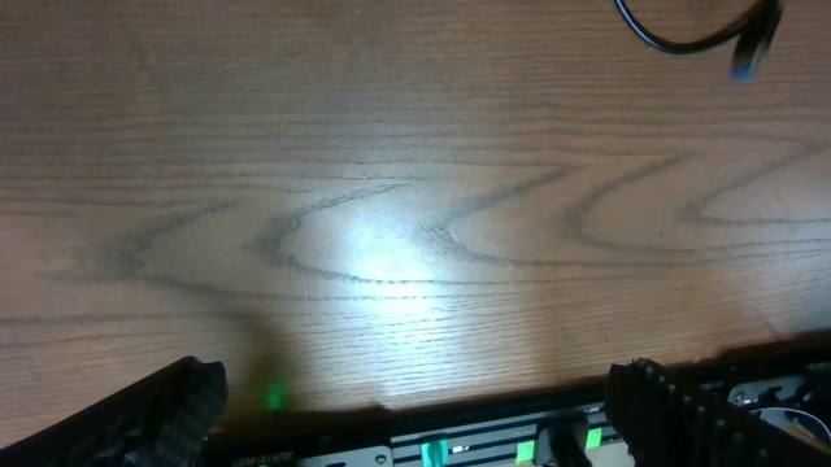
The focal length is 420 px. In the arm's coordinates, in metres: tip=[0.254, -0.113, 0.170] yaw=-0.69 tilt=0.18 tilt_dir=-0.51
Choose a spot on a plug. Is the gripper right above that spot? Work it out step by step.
Plug: pixel (751, 52)
Spot straight below the gripper: (364, 168)
Gap right in the picture ≈ 0.247 m
Gap up in the picture ≈ 0.069 m
Picture right, in the arm's axes = (cos(yaw), sin(yaw)) = (cos(-0.69), sin(-0.69)) = (0.771, -0.637)
Picture up, in the arm's axes = (-sin(yaw), cos(yaw)) = (0.637, 0.771)
Move = gap right × picture right + gap up × picture up = 0.247 × (0.771, -0.637) + 0.069 × (0.637, 0.771) = (0.234, -0.104) m
New position = tip + move = (0.254, -0.113) + (0.234, -0.104) = (0.488, -0.217) m
Length of the move = √(0.234² + (-0.104)²) = 0.256 m
Lined up (within 0.02 m)? 0.256 ≥ 0.02, so no
